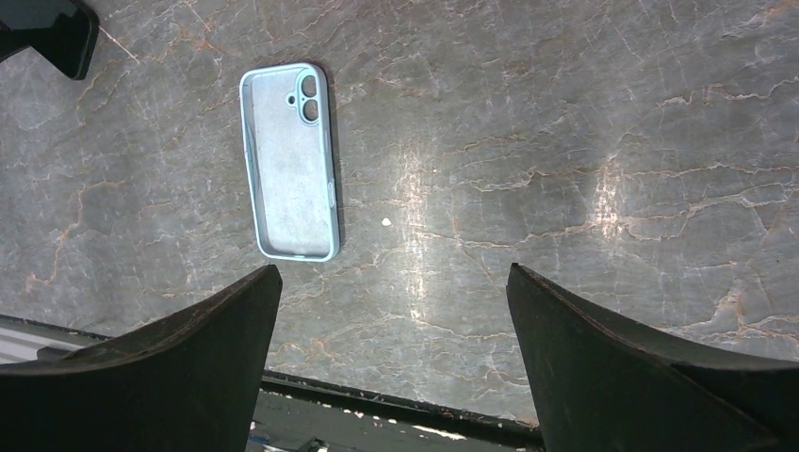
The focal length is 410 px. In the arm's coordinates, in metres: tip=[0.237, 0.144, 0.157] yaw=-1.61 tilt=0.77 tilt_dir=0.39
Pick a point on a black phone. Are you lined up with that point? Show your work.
Black phone: at (54, 25)
Where the gripper would land if lowered straight down: (473, 213)
Offset right in the picture: about -0.397 m
Offset up in the picture: about 0.163 m
Picture right, in the arm's axes = (cos(yaw), sin(yaw)) = (cos(-1.61), sin(-1.61)) = (-0.039, -0.999)
Picture up, in the arm's axes = (-sin(yaw), cos(yaw)) = (0.999, -0.039)
Move = offset right * picture right + offset up * picture up = -0.397 * (-0.039, -0.999) + 0.163 * (0.999, -0.039) = (0.178, 0.390) m
Target = tip + move = (0.237, 0.144) + (0.178, 0.390) = (0.415, 0.534) m
Length of the move = sqrt(0.178^2 + 0.390^2) = 0.429 m
Lined up (within 0.02 m)? 0.429 >= 0.02, so no
